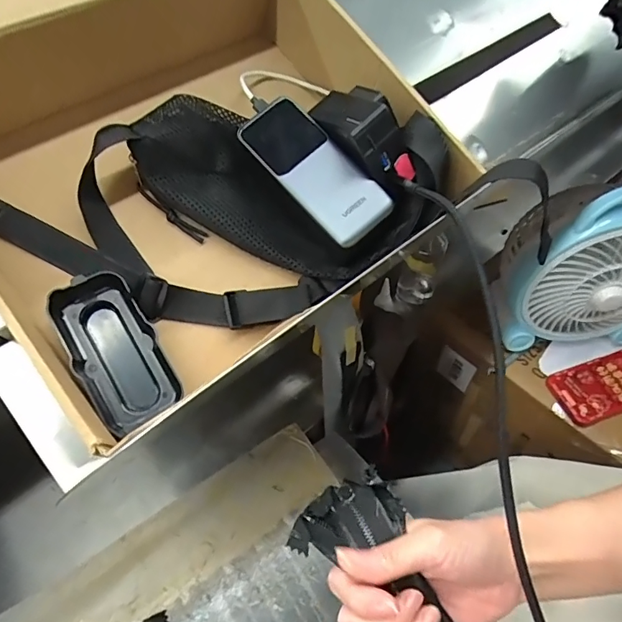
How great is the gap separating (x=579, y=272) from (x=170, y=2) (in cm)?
52.4

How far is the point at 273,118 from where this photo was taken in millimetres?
354

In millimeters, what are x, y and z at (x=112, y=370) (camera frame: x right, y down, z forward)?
(-137, 41, 322)

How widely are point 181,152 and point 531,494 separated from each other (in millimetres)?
461

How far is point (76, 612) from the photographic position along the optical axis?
0.446m

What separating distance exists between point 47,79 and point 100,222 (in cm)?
24.4

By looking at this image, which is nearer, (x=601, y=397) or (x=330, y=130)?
(x=330, y=130)

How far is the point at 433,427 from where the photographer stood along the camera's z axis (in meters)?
0.959

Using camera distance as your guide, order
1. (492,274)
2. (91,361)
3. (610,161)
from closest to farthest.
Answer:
(91,361)
(492,274)
(610,161)

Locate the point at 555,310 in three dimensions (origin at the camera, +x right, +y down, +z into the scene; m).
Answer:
(0.318, 0.000, 0.605)

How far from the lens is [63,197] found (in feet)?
1.149

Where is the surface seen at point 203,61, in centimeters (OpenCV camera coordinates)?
(-11.2, -25.8, 48.1)

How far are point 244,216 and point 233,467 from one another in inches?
11.59

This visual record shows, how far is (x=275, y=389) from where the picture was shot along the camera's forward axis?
782 mm

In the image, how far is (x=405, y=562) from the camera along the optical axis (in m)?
0.251

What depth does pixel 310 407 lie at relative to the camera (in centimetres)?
79.0

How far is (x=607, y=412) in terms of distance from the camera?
2.005 ft

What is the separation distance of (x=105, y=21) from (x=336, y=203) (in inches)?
12.45

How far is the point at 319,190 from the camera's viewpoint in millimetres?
336

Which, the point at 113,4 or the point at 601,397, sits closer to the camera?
the point at 113,4

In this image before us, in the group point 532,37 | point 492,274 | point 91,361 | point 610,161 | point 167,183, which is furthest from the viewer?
point 610,161

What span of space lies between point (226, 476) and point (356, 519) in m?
0.270

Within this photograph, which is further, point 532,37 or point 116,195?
point 532,37
